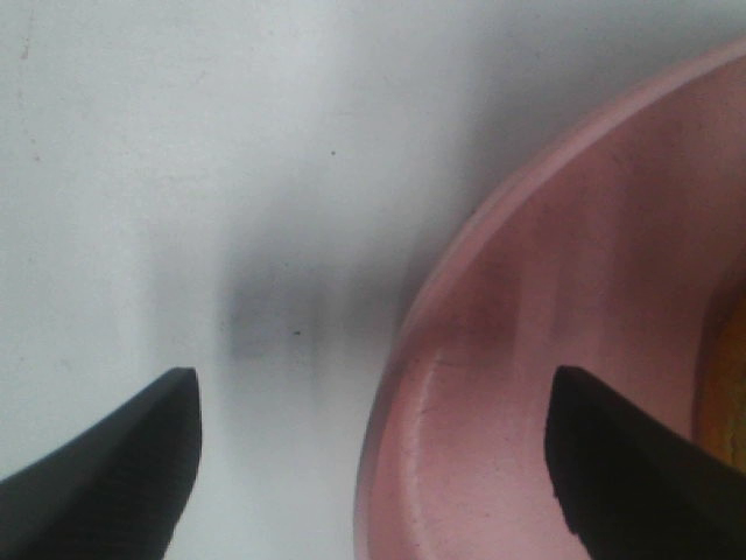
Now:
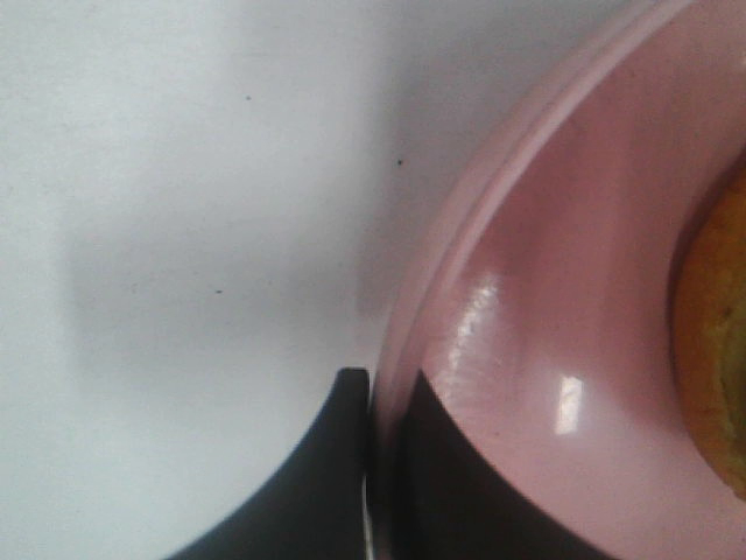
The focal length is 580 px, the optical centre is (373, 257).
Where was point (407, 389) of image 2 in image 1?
on the gripper
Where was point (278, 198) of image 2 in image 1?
[358, 247]
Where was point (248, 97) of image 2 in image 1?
[335, 152]
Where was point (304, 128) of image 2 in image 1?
[386, 181]
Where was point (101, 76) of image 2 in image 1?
[206, 134]
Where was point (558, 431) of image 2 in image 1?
hidden
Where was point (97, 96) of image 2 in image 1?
[201, 152]
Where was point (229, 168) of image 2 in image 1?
[314, 218]
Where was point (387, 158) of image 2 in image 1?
[465, 210]
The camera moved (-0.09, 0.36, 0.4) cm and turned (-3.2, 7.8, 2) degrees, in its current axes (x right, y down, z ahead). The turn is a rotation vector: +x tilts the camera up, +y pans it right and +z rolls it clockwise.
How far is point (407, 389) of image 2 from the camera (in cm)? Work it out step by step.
Match in image 1: it moves with the camera, so can't triangulate
Depth by eye ~ 10.5 cm
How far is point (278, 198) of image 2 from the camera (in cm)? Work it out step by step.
Match in image 1: (358, 247)
Lens distortion: small
Without the rotation = (358, 247) rotated by (3.2, -7.8, -2) degrees = (277, 216)
Shift in y = 216 - 198 = 18 px
Pixels from centre = 216 - 257 = -41 px
Depth = (focal length * move down - pixels from centre * move ahead) / shift = (580 * 0.36 - (-41) * 0.4) / 18 = (208.8 - (-16.4)) / 18 = 225.2 / 18 = 12.5 cm
